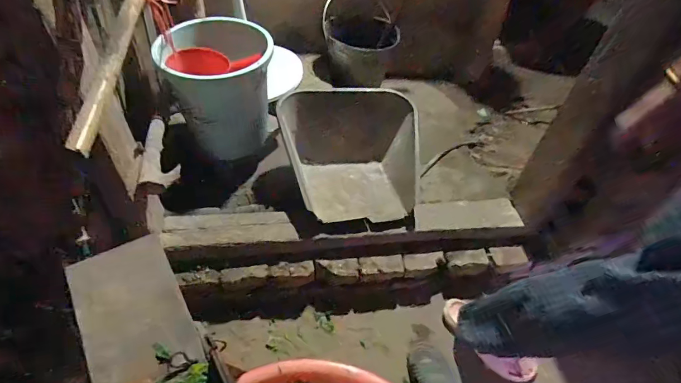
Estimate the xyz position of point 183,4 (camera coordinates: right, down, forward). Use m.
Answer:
(-0.586, -0.699, 1.480)

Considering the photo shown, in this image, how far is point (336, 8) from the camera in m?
1.632

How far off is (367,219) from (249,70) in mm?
542

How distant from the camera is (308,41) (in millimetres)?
1739

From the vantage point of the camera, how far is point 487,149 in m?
1.752

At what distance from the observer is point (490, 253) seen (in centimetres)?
115.5

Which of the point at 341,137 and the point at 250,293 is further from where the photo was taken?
the point at 341,137

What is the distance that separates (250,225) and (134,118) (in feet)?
1.549

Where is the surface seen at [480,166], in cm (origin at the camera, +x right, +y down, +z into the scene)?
(61.6, -11.2, 174.3)

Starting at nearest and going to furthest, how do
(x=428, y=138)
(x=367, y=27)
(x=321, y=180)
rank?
(x=321, y=180) → (x=367, y=27) → (x=428, y=138)

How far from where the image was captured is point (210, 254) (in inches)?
40.55

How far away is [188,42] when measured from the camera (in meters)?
1.261

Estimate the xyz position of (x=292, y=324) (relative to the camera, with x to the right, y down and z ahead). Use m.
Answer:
(-0.128, 0.352, 1.050)

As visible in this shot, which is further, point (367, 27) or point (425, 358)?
point (367, 27)

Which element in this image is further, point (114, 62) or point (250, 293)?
point (250, 293)

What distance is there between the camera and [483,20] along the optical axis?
175.4cm

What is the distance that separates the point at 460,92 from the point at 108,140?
1.556m

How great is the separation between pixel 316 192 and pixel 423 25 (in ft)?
3.526

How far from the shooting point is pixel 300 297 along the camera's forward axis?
108.1 centimetres

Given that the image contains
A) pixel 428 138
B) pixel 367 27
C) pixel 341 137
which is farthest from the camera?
pixel 428 138

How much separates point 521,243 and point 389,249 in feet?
1.379

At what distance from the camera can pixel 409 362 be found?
1009 millimetres

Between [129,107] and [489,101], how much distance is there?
4.891 feet
